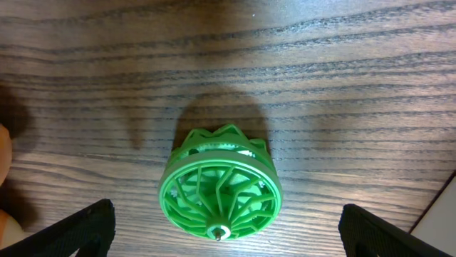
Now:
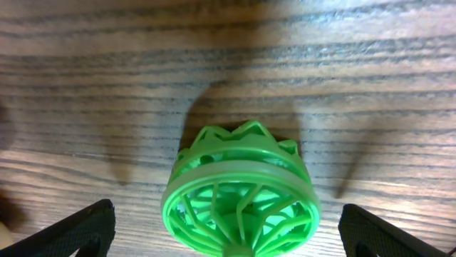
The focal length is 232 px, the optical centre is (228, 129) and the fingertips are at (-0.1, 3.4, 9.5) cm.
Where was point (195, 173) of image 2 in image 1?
[184, 161]
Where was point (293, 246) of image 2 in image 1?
[263, 223]
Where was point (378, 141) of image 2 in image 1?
[328, 139]
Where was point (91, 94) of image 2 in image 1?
[104, 105]
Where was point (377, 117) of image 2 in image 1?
[324, 119]
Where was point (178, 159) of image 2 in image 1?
[171, 155]
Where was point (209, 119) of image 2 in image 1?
[196, 123]
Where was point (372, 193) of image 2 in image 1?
[330, 184]
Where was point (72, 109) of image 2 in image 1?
[87, 117]
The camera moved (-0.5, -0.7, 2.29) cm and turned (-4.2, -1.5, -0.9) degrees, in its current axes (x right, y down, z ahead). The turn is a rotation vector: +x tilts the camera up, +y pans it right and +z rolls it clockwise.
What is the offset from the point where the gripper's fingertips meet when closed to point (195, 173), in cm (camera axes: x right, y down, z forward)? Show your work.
Same point in image 1: (184, 161)
Lens distortion: small
With the camera's turn undone = (184, 161) rotated by (4.2, 1.5, 0.9) degrees = (190, 143)
Shift in y = 143 - 173 = -30 px
Pixels from centre = 143 - 129 = 14 px
Depth = (focal length · move down - pixels from centre · move ahead) / shift = (232 · (-0.7) - 14 · 2.29) / (-30) = (-162.4 - 32.06) / (-30) = -194.46 / (-30) = 6.5 cm
Right of the camera = (x - centre x) · depth / focal length = (195 - 228) · 6.5 / 232 = -0.9 cm
Down from the camera = (y - centre y) · depth / focal length = (173 - 129) · 6.5 / 232 = 1.2 cm
From the fingertips = (right, down, depth) - fingertips = (-0.9, 1.2, 6.5) - (-0.1, 3.4, 9.5) = (-0.8, -2.2, -3.0) cm
Is that point where the fingertips would close? no
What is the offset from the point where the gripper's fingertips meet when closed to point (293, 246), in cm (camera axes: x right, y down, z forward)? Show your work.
Same point in image 1: (263, 223)
Lens distortion: small
With the camera's turn undone = (263, 223) rotated by (4.2, 1.5, 0.9) degrees = (267, 205)
Shift in y = 205 - 246 = -41 px
Pixels from centre = 205 - 129 = 76 px
Depth = (focal length · move down - pixels from centre · move ahead) / shift = (232 · (-0.7) - 76 · 2.29) / (-41) = (-162.4 - 174.04) / (-41) = -336.44 / (-41) = 8.2 cm
Right of the camera = (x - centre x) · depth / focal length = (293 - 228) · 8.2 / 232 = 2.3 cm
Down from the camera = (y - centre y) · depth / focal length = (246 - 129) · 8.2 / 232 = 4.1 cm
From the fingertips = (right, down, depth) - fingertips = (2.3, 4.1, 8.2) - (-0.1, 3.4, 9.5) = (2.4, 0.7, -1.3) cm
Is that point where the fingertips would close? maybe
